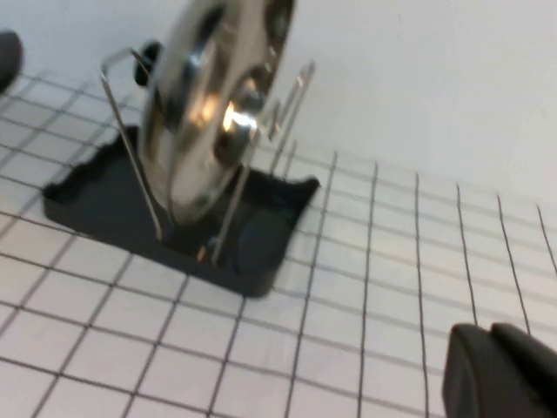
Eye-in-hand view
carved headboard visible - NO
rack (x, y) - 252,252
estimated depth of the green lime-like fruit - no green lime-like fruit visible
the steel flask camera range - not found
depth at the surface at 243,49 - 43 centimetres
